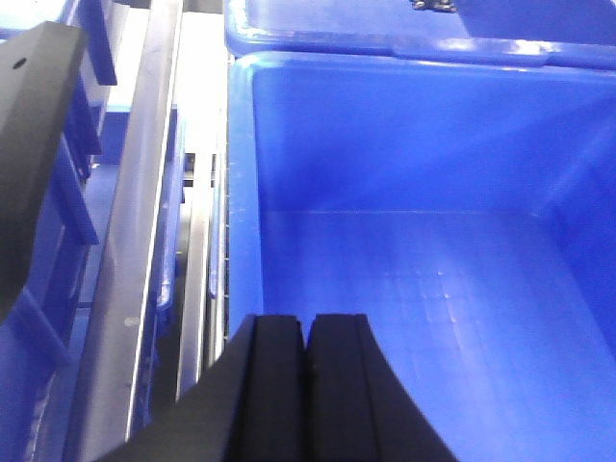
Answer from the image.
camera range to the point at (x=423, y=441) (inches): 3
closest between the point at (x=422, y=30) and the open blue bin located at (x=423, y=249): open blue bin located at (x=423, y=249)
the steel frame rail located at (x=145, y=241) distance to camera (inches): 15
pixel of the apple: No apple in view
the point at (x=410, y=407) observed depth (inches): 3
